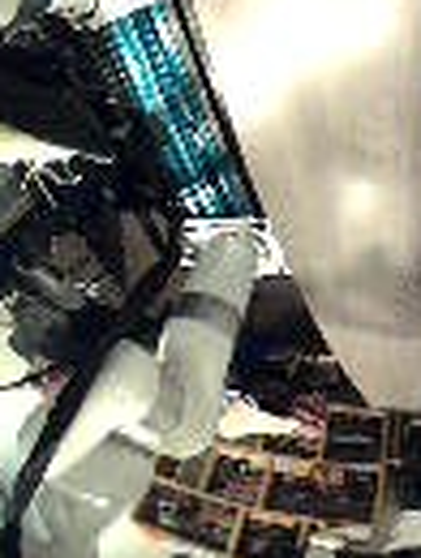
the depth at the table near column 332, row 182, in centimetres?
28.4 cm
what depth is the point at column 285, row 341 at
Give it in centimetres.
249.1 cm
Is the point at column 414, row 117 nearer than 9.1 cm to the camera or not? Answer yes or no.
no
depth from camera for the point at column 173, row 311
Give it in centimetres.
46.0 cm
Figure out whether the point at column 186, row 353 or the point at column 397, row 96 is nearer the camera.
the point at column 397, row 96
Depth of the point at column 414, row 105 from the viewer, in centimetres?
19.2 cm
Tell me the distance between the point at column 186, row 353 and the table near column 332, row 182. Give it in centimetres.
26.5 cm
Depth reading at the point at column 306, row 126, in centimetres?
24.5 cm
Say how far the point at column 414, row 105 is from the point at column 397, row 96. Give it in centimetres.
1.6 cm
